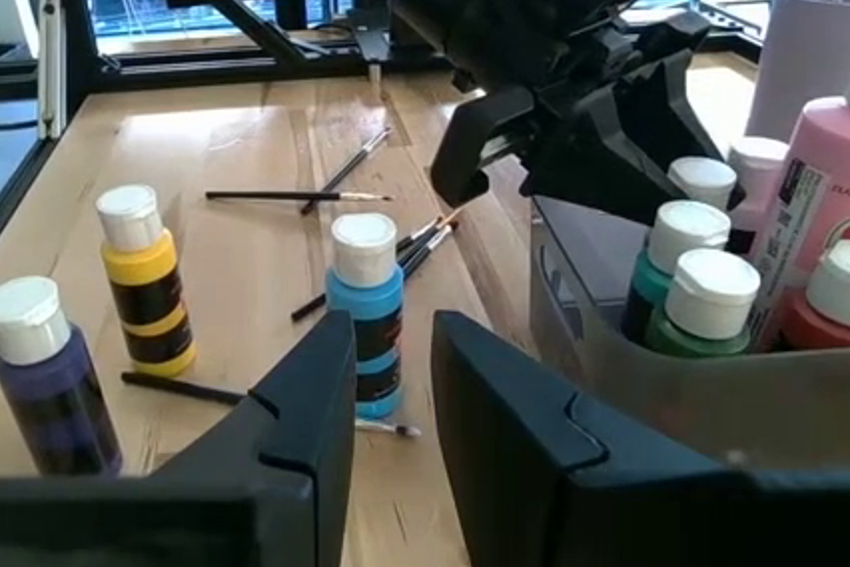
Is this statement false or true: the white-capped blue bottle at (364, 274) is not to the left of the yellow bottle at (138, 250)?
true
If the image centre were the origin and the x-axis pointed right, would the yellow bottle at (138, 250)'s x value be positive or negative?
negative
